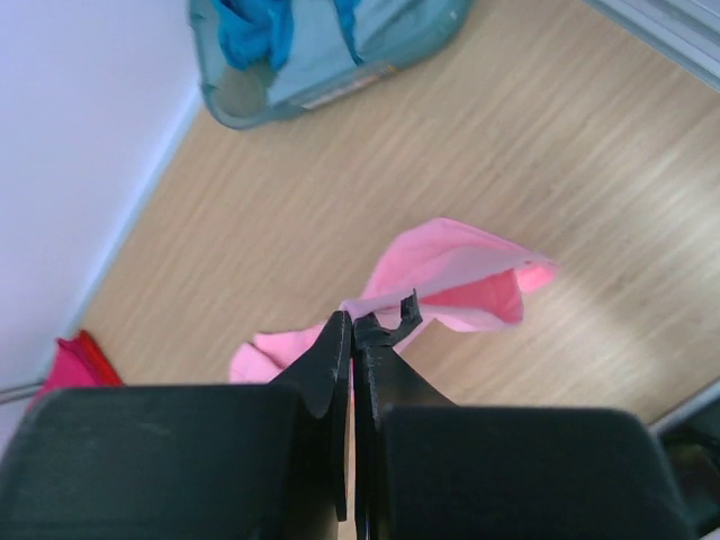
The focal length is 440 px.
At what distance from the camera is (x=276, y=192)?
2.034ft

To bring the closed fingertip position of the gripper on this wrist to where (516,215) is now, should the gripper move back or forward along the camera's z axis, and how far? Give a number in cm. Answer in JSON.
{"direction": "forward", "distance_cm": 31.8}

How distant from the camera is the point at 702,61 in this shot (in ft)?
1.27

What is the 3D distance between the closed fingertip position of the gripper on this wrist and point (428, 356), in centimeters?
39.0

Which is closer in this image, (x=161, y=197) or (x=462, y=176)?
(x=462, y=176)

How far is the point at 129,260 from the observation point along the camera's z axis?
0.78m

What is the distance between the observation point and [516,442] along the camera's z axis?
0.03m

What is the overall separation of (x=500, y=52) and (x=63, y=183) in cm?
63.9

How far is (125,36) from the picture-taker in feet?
1.86

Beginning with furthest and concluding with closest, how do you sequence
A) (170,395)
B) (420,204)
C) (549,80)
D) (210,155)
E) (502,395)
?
(210,155)
(420,204)
(502,395)
(549,80)
(170,395)

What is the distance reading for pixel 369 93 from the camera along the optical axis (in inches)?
21.42

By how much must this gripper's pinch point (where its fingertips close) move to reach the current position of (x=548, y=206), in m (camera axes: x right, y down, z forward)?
(0.195, -0.083, 0.303)

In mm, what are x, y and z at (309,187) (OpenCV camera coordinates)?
(-69, -110, 592)

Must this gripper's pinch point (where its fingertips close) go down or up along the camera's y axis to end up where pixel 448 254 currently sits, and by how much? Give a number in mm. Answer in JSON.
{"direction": "up", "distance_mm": 34}

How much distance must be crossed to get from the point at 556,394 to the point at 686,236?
0.19 meters

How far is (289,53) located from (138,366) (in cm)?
59.3

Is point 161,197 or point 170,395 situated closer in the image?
point 170,395

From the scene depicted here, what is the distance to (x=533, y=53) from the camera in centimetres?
45.3

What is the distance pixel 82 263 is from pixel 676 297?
90.0cm

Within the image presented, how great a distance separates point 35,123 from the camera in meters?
0.57

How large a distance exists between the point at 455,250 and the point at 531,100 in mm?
174

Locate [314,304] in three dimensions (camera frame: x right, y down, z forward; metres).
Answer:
(-0.064, 0.047, 0.596)

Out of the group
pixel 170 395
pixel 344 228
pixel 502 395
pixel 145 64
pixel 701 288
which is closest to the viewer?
pixel 170 395

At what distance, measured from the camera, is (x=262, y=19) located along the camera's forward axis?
1.736 feet

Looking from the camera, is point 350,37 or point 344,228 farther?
point 344,228

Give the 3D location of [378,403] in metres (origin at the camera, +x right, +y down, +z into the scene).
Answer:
(0.003, 0.023, 0.075)

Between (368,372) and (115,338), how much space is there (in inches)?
33.97
